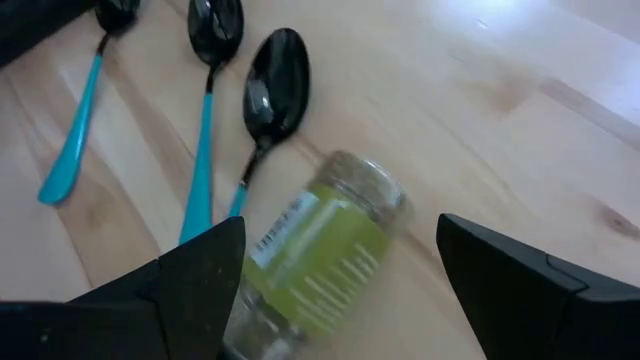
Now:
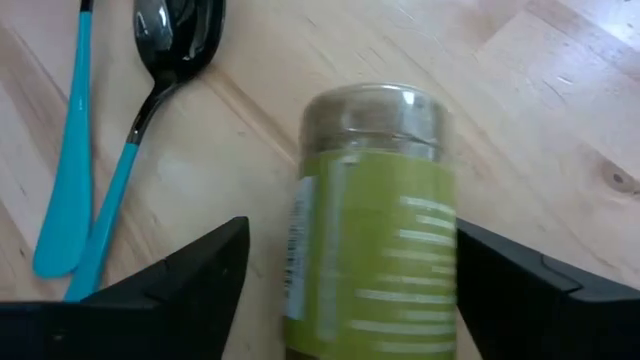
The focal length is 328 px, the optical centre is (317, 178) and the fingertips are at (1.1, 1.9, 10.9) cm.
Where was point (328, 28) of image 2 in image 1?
[384, 105]
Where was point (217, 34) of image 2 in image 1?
[303, 112]
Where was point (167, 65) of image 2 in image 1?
[265, 131]
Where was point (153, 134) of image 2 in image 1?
[254, 182]
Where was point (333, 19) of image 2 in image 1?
[388, 98]
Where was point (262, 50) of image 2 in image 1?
[333, 121]
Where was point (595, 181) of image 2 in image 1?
[598, 224]
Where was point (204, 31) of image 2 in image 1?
[294, 112]
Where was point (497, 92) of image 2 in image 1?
[517, 153]
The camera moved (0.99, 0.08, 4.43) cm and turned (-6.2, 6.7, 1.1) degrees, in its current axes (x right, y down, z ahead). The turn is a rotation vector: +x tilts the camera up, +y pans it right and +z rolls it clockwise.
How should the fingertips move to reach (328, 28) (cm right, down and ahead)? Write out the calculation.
Same point in image 1: (384, 105)
Lens distortion: small
With the camera's turn undone = (384, 105) rotated by (6.2, -6.7, -1.1) degrees = (344, 67)
Parallax in y = 67 - 28 = 39 px
Pixels from centre = 67 - 178 = -111 px
Depth = (focal length * move down - pixels from centre * move ahead) / parallax = (328 * 0.08 - (-111) * 4.43) / 39 = (26.24 - (-491.73)) / 39 = 517.97 / 39 = 13.3 cm
Right of the camera = (x - centre x) * depth / focal length = (328 - 317) * 13.3 / 328 = 0.4 cm
Down from the camera = (y - centre y) * depth / focal length = (28 - 178) * 13.3 / 328 = -6.1 cm
Offset = (right, down, depth) - fingertips = (0.4, -6.1, 13.3) - (1.1, 1.9, 10.9) = (-0.7, -8.0, 2.4) cm
Between the fingers? no
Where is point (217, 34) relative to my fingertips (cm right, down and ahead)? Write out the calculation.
Same point in image 1: (303, 112)
Lens distortion: small
With the camera's turn undone = (303, 112) rotated by (6.2, -6.7, -1.1) degrees = (262, 74)
Parallax in x = 262 - 217 = 45 px
Pixels from centre = 262 - 317 = -55 px
Depth = (focal length * move right - pixels from centre * move ahead) / parallax = (328 * 0.99 - (-55) * 4.43) / 45 = (324.72 - (-243.65)) / 45 = 568.37 / 45 = 12.6 cm
Right of the camera = (x - centre x) * depth / focal length = (217 - 317) * 12.6 / 328 = -3.8 cm
Down from the camera = (y - centre y) * depth / focal length = (34 - 178) * 12.6 / 328 = -5.5 cm
Offset = (right, down, depth) - fingertips = (-3.8, -5.5, 12.6) - (1.1, 1.9, 10.9) = (-4.9, -7.4, 1.7) cm
Between the fingers? no
